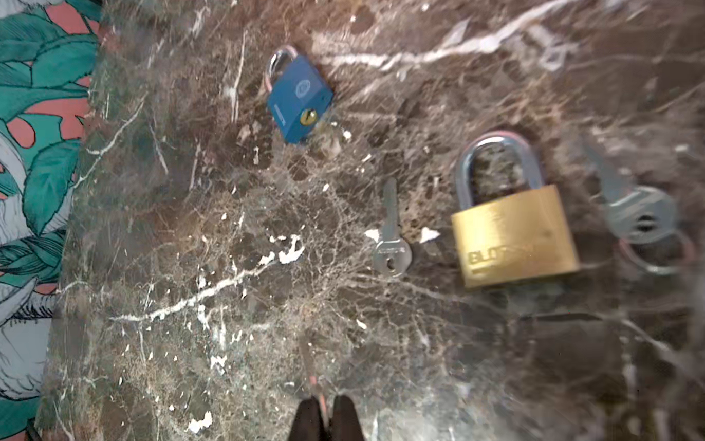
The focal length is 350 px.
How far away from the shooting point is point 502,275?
0.404ft

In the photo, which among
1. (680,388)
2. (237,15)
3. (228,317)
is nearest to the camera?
(680,388)

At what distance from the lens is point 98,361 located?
36.4 cm

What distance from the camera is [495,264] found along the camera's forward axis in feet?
0.41

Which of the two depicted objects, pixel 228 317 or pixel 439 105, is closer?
pixel 439 105

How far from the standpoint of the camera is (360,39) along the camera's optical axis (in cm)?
19.2

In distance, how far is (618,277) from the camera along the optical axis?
0.11 m

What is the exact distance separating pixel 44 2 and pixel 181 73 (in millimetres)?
498

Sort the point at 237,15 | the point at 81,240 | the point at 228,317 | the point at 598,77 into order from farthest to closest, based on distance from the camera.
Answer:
the point at 81,240 → the point at 237,15 → the point at 228,317 → the point at 598,77

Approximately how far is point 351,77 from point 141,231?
10.86 inches

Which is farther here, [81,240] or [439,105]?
[81,240]

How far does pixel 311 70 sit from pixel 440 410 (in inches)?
6.70

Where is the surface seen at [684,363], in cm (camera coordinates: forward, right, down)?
(10.3, 8.9, 3.6)

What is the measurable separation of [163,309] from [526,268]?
0.926 ft

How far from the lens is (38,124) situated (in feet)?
1.79

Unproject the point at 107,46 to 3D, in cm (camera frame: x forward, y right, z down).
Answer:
(52.8, -40.2, -26.7)

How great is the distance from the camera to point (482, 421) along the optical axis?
5.06 inches

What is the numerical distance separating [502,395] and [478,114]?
0.327 feet

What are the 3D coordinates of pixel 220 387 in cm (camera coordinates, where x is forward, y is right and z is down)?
(22.2, -8.8, 10.3)

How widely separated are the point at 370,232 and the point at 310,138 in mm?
72

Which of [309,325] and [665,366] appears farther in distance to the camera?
[309,325]

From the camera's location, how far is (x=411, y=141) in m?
0.16

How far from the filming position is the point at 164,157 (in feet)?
1.09
